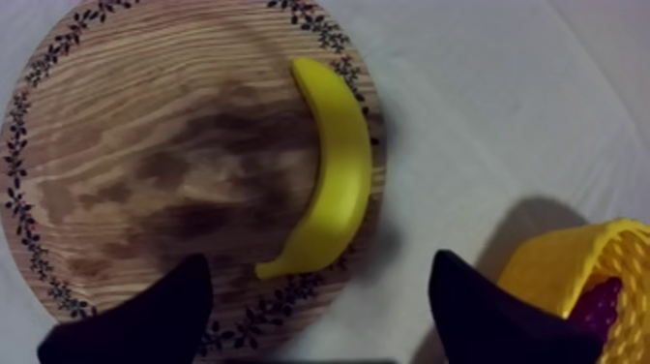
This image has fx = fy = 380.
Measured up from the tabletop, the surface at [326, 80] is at 3.1 cm.
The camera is 25.5 cm above the tabletop.
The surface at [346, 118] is 3.6 cm above the tabletop.
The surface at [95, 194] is 0.0 cm above the tabletop.
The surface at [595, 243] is 10.6 cm above the tabletop.
